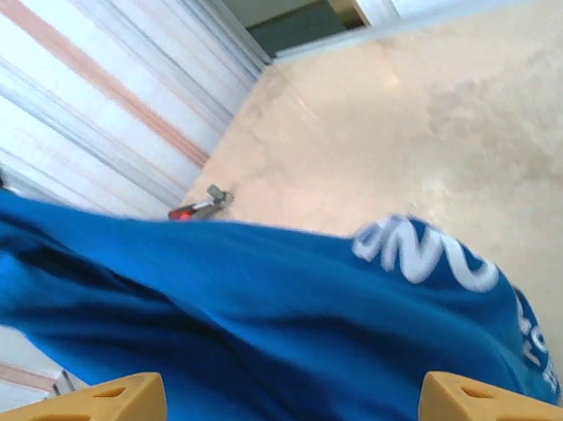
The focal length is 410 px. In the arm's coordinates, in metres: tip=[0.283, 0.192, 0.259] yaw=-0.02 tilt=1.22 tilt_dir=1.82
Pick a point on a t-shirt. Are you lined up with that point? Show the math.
T-shirt: pixel (273, 342)
Going straight down, the gripper lands: below the image
Error right in the image ~ -0.021 m
Error up in the image ~ 0.025 m
Image right, in the arm's axes = (cos(yaw), sin(yaw)) = (cos(-0.02), sin(-0.02)) = (1.000, -0.020)
Image up, in the arm's axes = (-sin(yaw), cos(yaw)) = (0.020, 1.000)
Move = error right * image right + error up * image up = -0.021 * (1.000, -0.020) + 0.025 * (0.020, 1.000) = (-0.021, 0.025) m
New position = tip + move = (0.283, 0.192) + (-0.021, 0.025) = (0.262, 0.217) m
Length of the move = sqrt((-0.021)**2 + 0.025**2) = 0.033 m
Lined up (within 0.02 m)? 0.033 >= 0.02, so no
